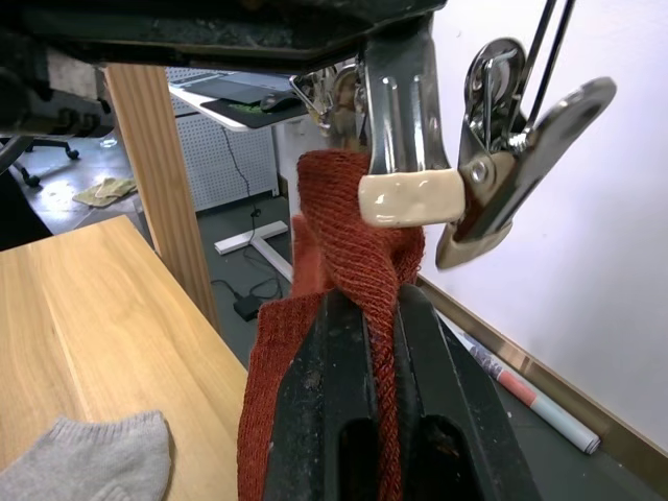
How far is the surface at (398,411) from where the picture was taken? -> approx. 6.4 cm
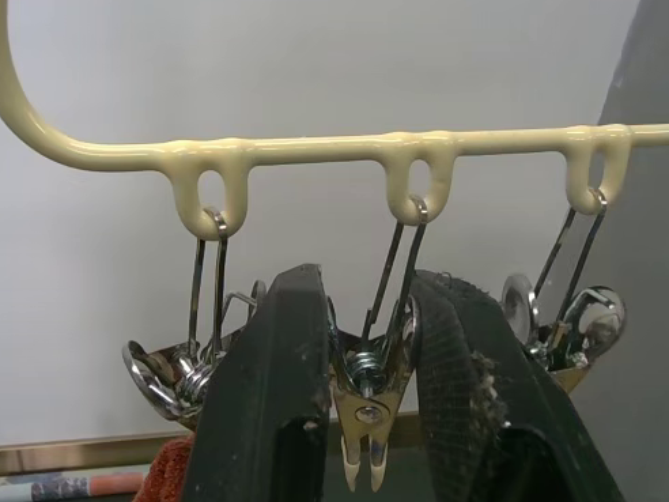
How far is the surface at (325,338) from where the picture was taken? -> approx. 7.7 cm
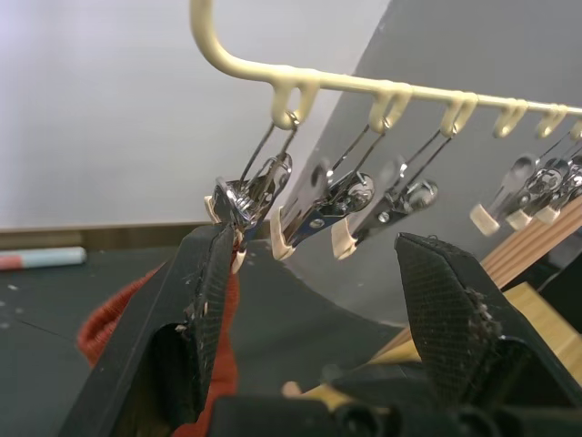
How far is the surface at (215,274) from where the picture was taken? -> approx. 7.6 cm
